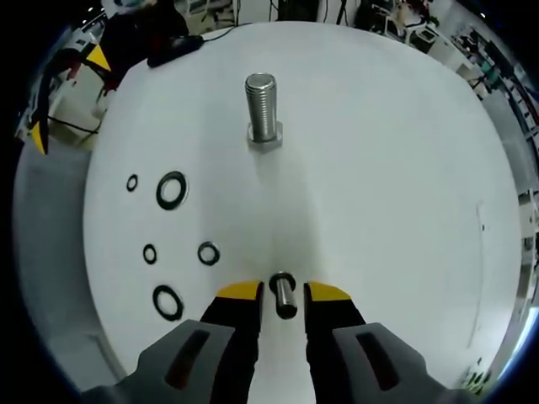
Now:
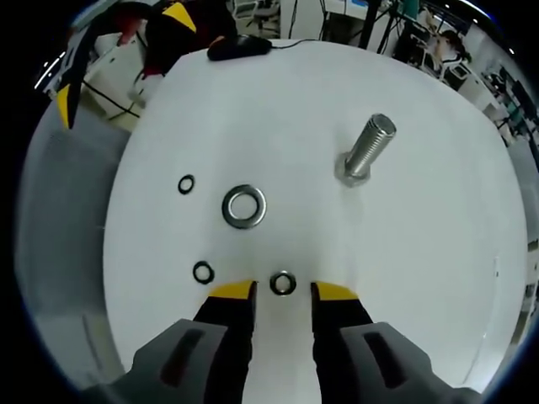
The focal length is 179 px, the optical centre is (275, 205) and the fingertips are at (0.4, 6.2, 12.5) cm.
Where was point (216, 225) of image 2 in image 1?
[154, 210]
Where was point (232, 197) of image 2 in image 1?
[163, 184]
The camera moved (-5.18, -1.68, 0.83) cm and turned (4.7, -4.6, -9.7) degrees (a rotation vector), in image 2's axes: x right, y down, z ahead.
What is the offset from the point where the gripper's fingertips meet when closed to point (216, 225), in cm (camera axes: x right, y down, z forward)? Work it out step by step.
Match in image 1: (154, 210)
Lens distortion: too large to triangulate
Depth ≈ 13.6 cm
Right of the camera ≈ -4.7 cm
Down from the camera ≈ 1.5 cm
Offset = (right, down, depth) − fingertips = (-4.7, 1.5, 13.6) − (0.4, 6.2, 12.5) = (-5.1, -4.7, 1.1) cm
Between the fingers? no
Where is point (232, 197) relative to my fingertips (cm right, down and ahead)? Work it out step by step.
Match in image 1: (163, 184)
Lens distortion: too large to triangulate
Depth ≈ 14.1 cm
Right of the camera = (x − centre x) × depth ÷ focal length = (232 − 275) × 14.1 ÷ 179 = -3.4 cm
Down from the camera = (y − centre y) × depth ÷ focal length = (197 − 205) × 14.1 ÷ 179 = -0.6 cm
Offset = (right, down, depth) − fingertips = (-3.4, -0.6, 14.1) − (0.4, 6.2, 12.5) = (-3.8, -6.8, 1.6) cm
Between the fingers? no
